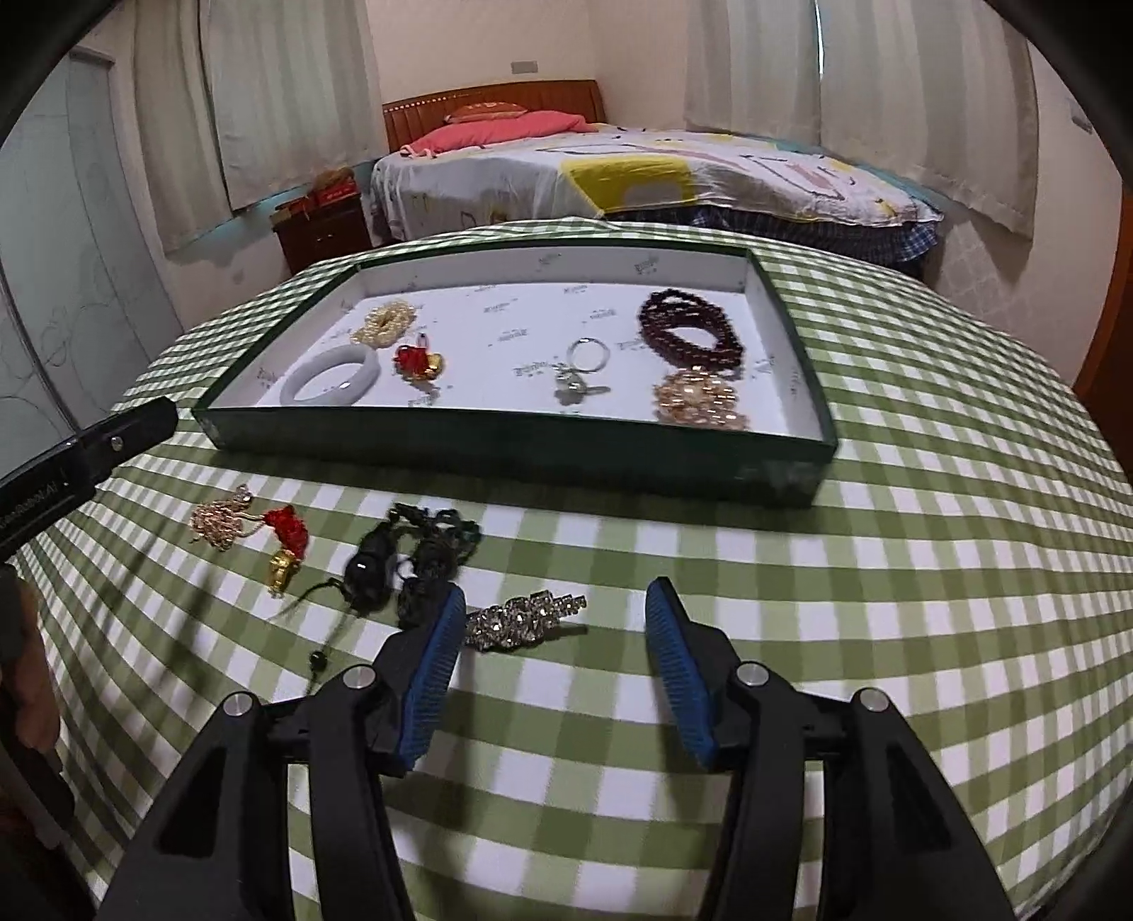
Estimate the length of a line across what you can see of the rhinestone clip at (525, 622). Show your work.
True span ≈ 1.6 cm
Edge pixels: (519, 595), (531, 646)
Apparent span = √((531 - 519)² + (646 - 595)²) = 52 px
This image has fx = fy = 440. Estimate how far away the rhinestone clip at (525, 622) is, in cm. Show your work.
Depth = focal length · true span / apparent span = 440 · 1.6 / 52 = 13.5 cm
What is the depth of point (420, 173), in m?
1.034
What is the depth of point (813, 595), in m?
0.124
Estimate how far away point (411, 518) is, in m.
0.153
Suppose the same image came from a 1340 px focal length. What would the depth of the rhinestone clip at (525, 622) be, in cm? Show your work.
Depth = focal length · true span / apparent span = 1340 · 1.6 / 52 = 41.2 cm
